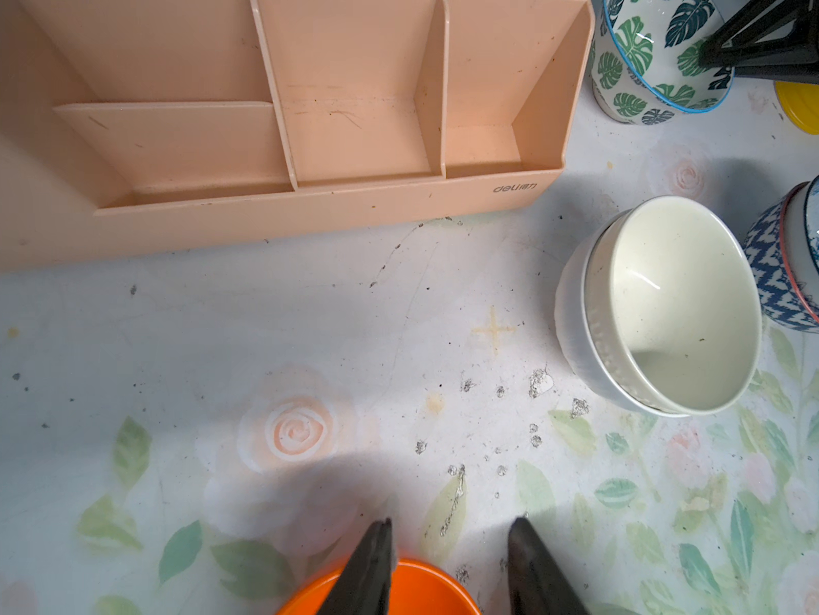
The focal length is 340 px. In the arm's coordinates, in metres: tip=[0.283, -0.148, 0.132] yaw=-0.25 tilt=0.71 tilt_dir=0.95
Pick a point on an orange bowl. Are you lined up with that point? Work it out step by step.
Orange bowl: pixel (431, 591)
Spot straight below the gripper: (393, 450)
Offset right in the image ≈ 0.012 m
Offset up in the image ≈ -0.051 m
Image right, in the arm's axes = (cos(yaw), sin(yaw)) = (cos(-0.25), sin(-0.25)) = (0.969, -0.247)
Image up, in the arm's axes = (-sin(yaw), cos(yaw)) = (0.247, 0.969)
Move = offset right * image right + offset up * image up = 0.012 * (0.969, -0.247) + (-0.051) * (0.247, 0.969) = (-0.001, -0.052) m
Target = tip + move = (0.283, -0.148) + (-0.001, -0.052) = (0.282, -0.200) m
Length of the move = sqrt((-0.001)^2 + (-0.052)^2) = 0.052 m
Lined up (within 0.02 m)? 0.052 >= 0.02, so no
